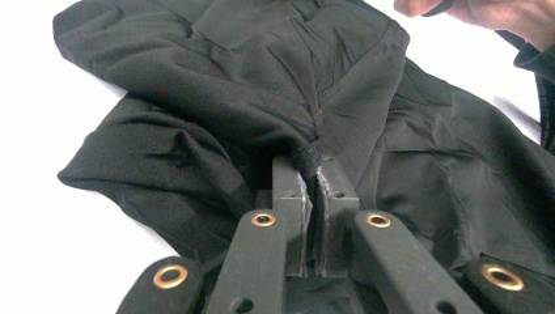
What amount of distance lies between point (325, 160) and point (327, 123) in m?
0.043

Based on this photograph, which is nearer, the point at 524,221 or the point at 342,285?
the point at 342,285

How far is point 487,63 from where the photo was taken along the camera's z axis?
28.2cm

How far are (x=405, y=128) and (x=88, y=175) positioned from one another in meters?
0.164

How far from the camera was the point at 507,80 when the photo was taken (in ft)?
0.913

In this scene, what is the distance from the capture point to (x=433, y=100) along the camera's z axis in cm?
19.8

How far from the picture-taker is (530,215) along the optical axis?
177 mm

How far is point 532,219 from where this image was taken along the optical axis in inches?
6.91

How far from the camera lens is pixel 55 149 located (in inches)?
4.21

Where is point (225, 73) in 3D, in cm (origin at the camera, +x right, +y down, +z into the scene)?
(-2.5, -4.1, 13.9)

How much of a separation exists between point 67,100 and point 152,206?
71 millimetres

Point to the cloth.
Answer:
(262, 84)

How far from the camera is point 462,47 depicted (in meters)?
0.280

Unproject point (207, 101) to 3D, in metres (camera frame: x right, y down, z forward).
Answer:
(-0.026, -0.021, 0.105)

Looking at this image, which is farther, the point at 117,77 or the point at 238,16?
the point at 238,16

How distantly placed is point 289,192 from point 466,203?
127 millimetres

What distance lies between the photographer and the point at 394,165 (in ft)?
0.526

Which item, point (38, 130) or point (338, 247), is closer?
point (338, 247)
